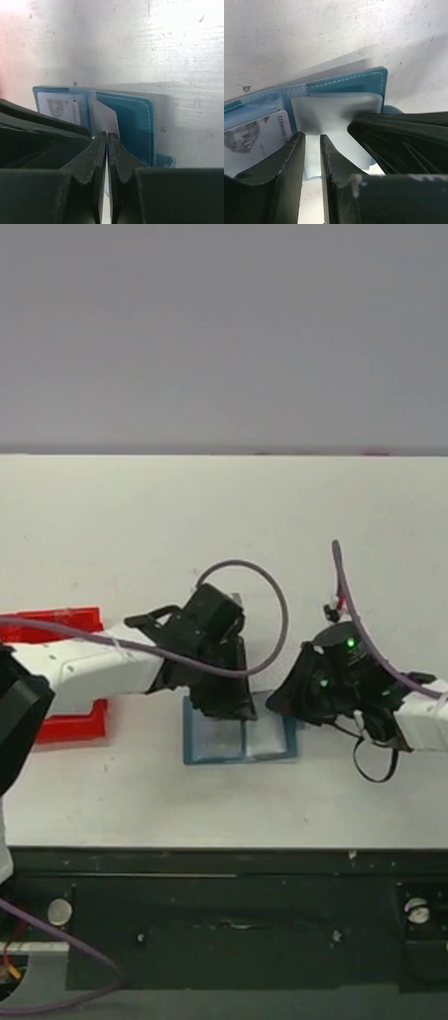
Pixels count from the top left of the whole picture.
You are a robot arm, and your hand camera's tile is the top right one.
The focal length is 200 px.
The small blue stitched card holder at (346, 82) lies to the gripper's right.
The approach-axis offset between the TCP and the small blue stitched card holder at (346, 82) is 25 mm.
